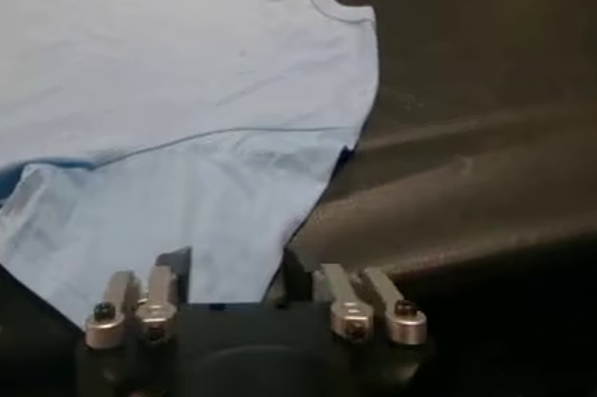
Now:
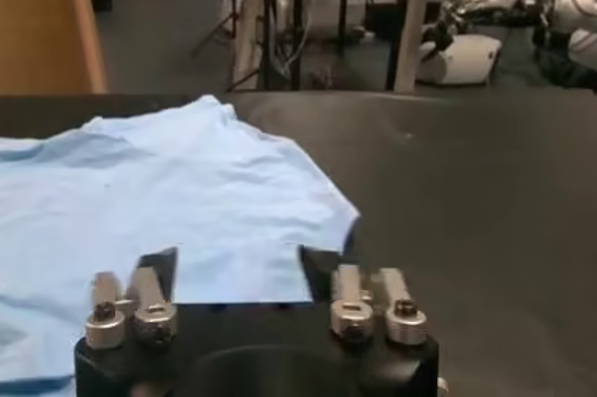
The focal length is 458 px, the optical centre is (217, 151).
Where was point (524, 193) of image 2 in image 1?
out of view
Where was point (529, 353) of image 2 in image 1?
[423, 24]
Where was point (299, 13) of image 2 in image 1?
out of view
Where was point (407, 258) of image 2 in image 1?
out of view
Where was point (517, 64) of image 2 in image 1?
out of view
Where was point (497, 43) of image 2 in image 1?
out of view
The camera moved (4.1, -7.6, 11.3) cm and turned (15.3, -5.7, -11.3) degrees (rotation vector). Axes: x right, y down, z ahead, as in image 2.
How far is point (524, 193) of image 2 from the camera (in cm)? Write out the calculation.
In image 1: out of view, so can't triangulate
Depth ≈ 36.5 cm
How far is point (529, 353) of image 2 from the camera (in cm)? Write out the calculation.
In image 1: (423, 24)
Lens distortion: small
Corrected for the turn = (423, 24) rotated by (-15.3, 5.7, 11.3) degrees = (484, 193)
Shift in y = 193 - 353 = -160 px
Pixels from centre = 193 - 151 = 42 px
Depth = (focal length · move down - pixels from centre · move ahead) / shift = (458 · (-7.6) - 42 · 11.3) / (-160) = (-3480.8 - 474.6) / (-160) = -3955.4 / (-160) = 24.7 cm
